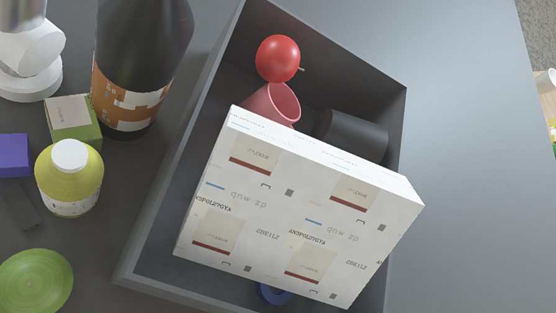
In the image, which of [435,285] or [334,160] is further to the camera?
[435,285]

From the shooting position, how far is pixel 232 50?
0.627m

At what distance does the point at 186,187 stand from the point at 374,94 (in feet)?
1.144

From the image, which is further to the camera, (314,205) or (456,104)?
(456,104)

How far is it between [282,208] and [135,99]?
0.208 meters

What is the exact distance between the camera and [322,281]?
42.1 cm

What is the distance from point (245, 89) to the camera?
658 millimetres

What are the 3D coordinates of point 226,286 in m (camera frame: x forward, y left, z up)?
(0.535, 0.075, -0.188)

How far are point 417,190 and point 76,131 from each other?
2.113 ft

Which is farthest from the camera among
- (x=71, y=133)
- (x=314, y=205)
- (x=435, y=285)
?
(x=435, y=285)

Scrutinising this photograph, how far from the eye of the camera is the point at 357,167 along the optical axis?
0.389 metres

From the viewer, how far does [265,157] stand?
349 millimetres

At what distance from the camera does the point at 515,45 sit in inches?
47.48

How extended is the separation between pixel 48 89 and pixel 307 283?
41.3cm

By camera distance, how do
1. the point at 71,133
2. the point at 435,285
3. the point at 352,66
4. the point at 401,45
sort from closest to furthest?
the point at 71,133, the point at 352,66, the point at 435,285, the point at 401,45

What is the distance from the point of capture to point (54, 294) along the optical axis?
0.389 meters

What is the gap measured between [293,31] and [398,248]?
17.59 inches

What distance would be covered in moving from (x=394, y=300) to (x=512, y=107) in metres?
0.738

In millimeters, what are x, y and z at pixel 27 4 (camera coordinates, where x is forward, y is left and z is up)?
(368, 249, 151)

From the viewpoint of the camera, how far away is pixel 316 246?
39.9cm

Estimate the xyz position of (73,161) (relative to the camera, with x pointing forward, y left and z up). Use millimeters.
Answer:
(346, 191, -4)

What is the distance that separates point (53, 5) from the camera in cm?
55.0

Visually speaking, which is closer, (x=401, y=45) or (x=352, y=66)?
(x=352, y=66)
